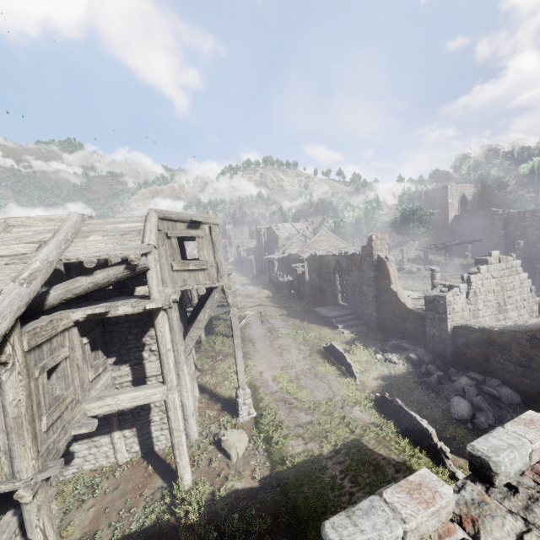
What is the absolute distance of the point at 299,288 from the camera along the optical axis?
32469 millimetres

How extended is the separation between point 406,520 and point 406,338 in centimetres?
1598

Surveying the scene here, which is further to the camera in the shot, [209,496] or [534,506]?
[209,496]

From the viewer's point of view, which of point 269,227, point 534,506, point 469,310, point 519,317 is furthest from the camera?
point 269,227

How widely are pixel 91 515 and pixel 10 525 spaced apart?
2.00 meters

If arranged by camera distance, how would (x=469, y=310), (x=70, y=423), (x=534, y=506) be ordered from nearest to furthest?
(x=534, y=506)
(x=70, y=423)
(x=469, y=310)

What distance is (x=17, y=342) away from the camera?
5.46 meters

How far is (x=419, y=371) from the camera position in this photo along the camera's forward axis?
1398 cm

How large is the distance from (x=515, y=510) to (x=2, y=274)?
10.2 metres

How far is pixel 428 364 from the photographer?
44.7ft

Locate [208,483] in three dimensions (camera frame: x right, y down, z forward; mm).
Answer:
(-1966, 6876, 8680)

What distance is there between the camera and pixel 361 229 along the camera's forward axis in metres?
49.2

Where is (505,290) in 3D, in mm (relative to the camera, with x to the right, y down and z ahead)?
(13299, 1166, 15227)

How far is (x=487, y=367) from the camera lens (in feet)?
40.4

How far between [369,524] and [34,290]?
737cm

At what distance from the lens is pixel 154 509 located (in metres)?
8.33

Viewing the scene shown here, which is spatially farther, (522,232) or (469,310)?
(522,232)

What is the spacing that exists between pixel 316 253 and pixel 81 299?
2098 cm

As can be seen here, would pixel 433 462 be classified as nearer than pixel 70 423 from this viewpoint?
No

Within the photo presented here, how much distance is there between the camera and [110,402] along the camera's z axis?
8.00m

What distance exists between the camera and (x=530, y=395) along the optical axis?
35.0 ft

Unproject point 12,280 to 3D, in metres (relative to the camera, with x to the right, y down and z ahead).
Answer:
(-5.69, 0.23, 5.96)

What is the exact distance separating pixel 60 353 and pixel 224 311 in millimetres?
13251
